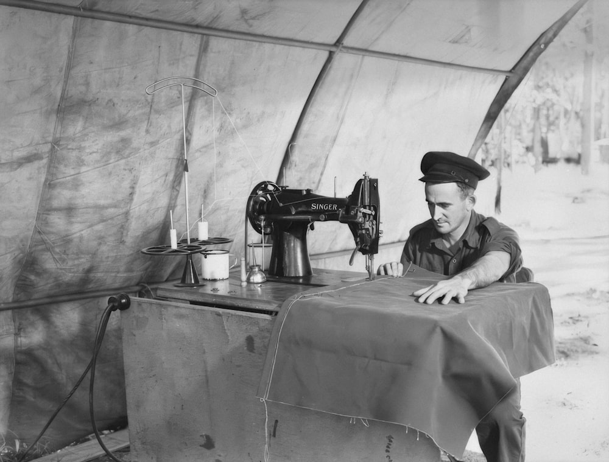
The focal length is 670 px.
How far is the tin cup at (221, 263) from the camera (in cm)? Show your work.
Edges: (200, 264), (236, 264)
Physical size ≈ 13.6 cm
Size in the image = 236 - 200 = 36 px
Distance from the camera = focal length × physical size / size in the image = 670 × 13.6 / 36 = 253.1 cm
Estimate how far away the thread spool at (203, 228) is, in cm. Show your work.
Edges: (202, 219), (203, 240)
Physical size ≈ 8.2 cm
Size in the image = √((203 - 202)² + (240 - 219)²) = 21 px
Distance from the camera = focal length × physical size / size in the image = 670 × 8.2 / 21 = 261.6 cm
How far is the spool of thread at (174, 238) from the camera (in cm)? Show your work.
Edges: (173, 228), (174, 249)
Physical size ≈ 7.5 cm
Size in the image = √((174 - 173)² + (249 - 228)²) = 21 px
Distance from the camera = focal length × physical size / size in the image = 670 × 7.5 / 21 = 239.3 cm
